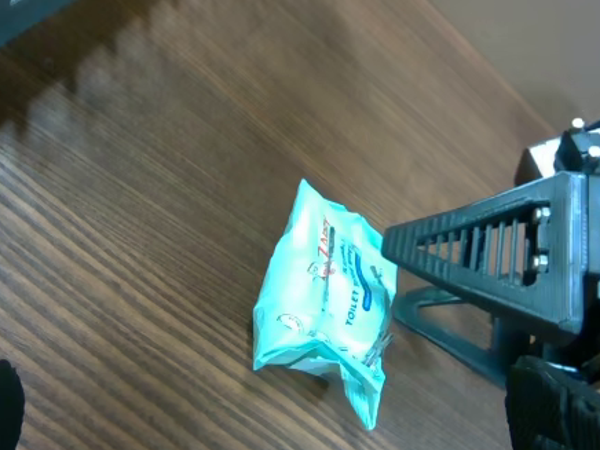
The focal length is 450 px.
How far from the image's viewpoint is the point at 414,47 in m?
0.476

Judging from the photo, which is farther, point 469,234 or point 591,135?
point 591,135

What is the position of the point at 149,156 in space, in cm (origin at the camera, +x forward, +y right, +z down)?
(23.1, -7.9, -3.6)

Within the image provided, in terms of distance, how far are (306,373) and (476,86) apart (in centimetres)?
42.6

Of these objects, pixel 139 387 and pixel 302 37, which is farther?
pixel 302 37

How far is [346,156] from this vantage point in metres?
0.328

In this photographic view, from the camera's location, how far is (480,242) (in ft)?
0.654

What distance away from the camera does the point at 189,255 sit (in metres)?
0.221

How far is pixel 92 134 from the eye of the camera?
0.217 meters

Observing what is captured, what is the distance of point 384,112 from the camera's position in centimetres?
38.4

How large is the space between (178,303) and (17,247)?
0.072 m

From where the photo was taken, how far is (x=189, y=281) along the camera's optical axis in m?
0.215

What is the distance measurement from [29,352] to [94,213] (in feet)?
0.217

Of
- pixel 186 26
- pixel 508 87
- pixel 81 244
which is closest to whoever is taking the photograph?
pixel 81 244

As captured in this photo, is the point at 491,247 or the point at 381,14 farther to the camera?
the point at 381,14

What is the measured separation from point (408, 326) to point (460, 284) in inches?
3.78

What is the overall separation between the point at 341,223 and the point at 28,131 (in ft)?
0.540

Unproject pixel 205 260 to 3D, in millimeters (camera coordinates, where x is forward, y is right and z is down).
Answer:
(224, -48, 18)

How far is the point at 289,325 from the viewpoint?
20.2 centimetres

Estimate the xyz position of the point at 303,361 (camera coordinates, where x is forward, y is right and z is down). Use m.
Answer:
(0.209, 0.001, 0.064)

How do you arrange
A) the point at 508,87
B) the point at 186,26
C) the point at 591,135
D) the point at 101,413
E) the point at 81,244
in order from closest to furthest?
the point at 101,413 < the point at 81,244 < the point at 591,135 < the point at 186,26 < the point at 508,87

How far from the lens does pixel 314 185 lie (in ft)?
0.967

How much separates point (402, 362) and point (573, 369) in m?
0.095
